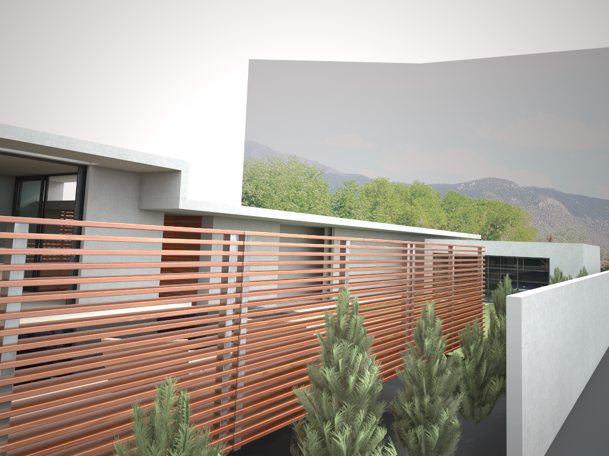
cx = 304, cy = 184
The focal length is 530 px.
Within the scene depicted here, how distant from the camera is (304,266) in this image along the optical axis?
22.1 meters

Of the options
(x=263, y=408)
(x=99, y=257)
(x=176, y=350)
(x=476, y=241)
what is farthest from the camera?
(x=476, y=241)

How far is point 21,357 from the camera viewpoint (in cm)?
292

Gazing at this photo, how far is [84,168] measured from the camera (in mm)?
12330

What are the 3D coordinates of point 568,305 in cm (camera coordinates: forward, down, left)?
(974, 226, -490)

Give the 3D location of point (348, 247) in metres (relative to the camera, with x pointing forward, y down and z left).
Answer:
(5.85, 0.71, -0.49)

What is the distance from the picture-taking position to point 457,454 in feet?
24.0

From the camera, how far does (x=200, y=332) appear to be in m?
3.94

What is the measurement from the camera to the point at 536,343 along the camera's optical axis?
7187 millimetres

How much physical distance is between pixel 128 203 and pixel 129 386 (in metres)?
10.2

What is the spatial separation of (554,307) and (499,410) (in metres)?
2.34

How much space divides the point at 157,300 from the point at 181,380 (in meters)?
0.67

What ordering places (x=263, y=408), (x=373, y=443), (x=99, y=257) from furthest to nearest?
(x=99, y=257), (x=263, y=408), (x=373, y=443)

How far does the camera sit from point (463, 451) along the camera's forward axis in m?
7.42

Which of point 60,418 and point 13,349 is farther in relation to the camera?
point 60,418

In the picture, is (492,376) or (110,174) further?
(110,174)

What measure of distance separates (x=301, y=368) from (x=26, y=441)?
8.86 ft

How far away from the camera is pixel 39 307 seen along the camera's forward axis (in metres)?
3.05

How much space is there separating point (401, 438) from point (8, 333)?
4.24m

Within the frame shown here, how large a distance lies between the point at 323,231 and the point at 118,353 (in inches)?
790

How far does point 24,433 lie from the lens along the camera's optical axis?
2.93 meters

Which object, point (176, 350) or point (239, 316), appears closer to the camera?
point (176, 350)

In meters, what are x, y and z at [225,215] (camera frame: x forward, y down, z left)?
(15.29, 0.93, 2.31)
